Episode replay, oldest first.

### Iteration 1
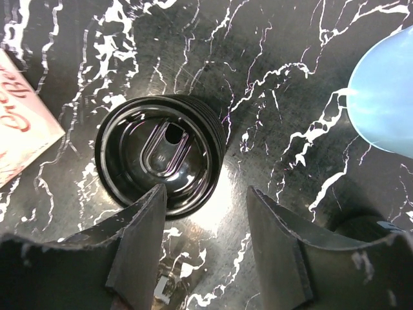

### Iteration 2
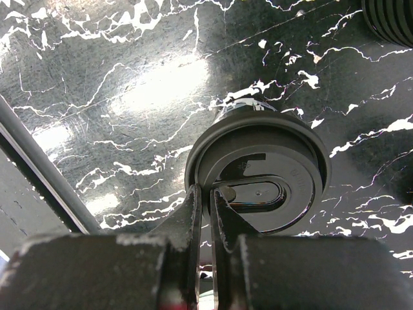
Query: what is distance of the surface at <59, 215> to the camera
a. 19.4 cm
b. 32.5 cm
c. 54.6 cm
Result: b
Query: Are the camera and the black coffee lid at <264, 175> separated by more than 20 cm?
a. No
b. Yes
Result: a
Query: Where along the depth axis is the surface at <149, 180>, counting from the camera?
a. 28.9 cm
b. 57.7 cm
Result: a
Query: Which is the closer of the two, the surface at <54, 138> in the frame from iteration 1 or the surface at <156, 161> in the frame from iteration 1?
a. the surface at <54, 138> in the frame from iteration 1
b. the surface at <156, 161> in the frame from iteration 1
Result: b
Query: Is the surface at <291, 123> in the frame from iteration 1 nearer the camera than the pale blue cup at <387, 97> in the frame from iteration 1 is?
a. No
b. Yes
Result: a
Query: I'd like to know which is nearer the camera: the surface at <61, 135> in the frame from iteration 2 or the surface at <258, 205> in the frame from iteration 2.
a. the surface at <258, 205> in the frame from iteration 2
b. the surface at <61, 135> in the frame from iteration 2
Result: a
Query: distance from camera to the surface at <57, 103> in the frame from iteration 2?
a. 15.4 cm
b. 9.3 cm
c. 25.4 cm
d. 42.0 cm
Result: c
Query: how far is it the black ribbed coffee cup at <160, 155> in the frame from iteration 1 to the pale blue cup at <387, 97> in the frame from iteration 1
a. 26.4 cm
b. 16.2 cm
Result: b
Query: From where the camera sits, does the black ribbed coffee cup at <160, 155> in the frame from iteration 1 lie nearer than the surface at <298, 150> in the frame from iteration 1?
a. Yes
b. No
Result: a
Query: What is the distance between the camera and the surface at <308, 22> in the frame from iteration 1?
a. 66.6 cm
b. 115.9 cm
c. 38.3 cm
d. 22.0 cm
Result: d
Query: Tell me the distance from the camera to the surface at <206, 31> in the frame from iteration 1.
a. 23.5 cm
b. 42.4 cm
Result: a
